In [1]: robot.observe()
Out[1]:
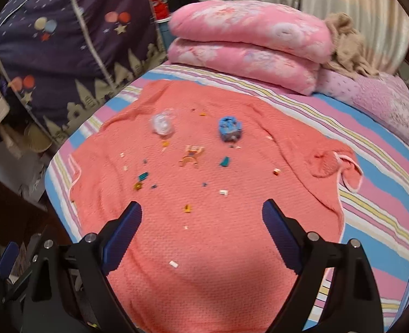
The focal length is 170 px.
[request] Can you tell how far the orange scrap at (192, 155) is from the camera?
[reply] About 42.2 centimetres from the camera.
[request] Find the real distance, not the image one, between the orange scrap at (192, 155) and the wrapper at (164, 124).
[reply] Approximately 13.7 centimetres.
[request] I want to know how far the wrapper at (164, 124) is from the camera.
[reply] Somewhere near 46.9 centimetres.
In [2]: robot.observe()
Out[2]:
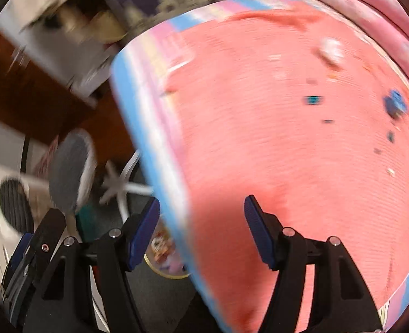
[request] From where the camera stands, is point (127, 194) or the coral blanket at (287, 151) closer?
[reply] Pretty sure it's the coral blanket at (287, 151).
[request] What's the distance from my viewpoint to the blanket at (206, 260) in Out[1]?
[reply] Depth: 29.2 centimetres.
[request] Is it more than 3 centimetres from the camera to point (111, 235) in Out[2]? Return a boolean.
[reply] True
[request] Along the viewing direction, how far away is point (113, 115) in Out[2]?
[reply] Close to 112.5 centimetres.
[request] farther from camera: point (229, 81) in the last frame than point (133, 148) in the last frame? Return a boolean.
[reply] False
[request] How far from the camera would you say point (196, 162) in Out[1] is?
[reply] 42.1 centimetres from the camera.
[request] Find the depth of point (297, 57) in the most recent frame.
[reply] The camera is 26.1 centimetres from point (297, 57) in the most recent frame.
